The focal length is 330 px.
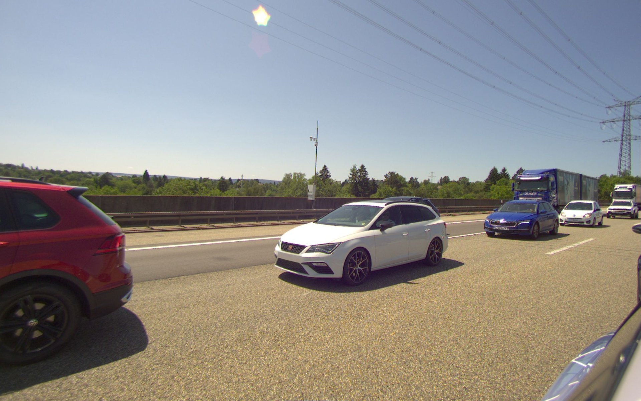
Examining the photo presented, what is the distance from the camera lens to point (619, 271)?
689cm

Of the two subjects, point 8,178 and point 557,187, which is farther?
point 557,187

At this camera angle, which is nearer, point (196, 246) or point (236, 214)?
point (196, 246)

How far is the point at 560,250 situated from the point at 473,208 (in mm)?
27462

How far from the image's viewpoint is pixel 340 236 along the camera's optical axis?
222 inches

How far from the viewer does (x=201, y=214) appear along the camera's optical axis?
15296 millimetres

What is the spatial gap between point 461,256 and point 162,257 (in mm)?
7433

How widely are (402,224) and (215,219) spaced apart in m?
12.4

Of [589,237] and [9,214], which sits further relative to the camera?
[589,237]

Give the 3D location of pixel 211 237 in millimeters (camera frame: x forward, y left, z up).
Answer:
(11933, 3767, -1408)

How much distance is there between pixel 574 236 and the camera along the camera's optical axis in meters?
13.3

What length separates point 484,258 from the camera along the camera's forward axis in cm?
832

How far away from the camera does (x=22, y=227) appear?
3026 millimetres

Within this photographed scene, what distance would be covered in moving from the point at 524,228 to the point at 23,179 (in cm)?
1403

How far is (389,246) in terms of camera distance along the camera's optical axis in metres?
6.24

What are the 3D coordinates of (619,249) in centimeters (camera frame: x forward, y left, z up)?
(1001, -916, -152)

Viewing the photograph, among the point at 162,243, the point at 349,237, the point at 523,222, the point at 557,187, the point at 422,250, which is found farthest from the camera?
the point at 557,187

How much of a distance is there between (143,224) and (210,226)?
2868 mm

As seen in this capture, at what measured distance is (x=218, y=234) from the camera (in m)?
12.9

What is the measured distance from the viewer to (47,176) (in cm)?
354

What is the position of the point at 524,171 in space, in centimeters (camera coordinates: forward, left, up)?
(2857, -1798, 206)

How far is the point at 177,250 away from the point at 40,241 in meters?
6.30

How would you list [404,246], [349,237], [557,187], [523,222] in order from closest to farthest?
[349,237] → [404,246] → [523,222] → [557,187]
